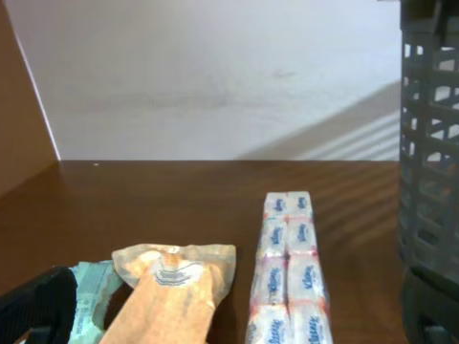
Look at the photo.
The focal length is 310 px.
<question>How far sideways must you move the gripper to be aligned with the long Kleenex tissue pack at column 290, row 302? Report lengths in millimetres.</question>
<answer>right by 32 millimetres</answer>
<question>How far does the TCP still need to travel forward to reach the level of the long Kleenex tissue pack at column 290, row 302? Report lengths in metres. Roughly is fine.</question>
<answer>0.10 metres</answer>
